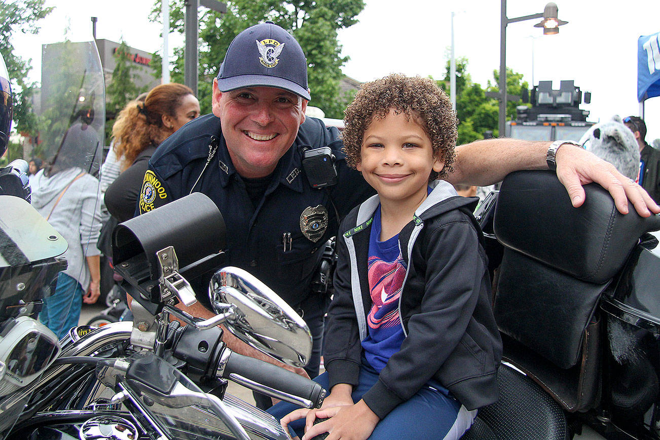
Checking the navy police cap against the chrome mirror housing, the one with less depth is the chrome mirror housing.
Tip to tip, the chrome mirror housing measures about 0.16 meters.
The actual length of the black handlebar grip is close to 0.14 meters.
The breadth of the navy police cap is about 0.16 meters.
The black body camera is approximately 0.07 meters in width.
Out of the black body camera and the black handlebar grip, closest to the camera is the black handlebar grip.
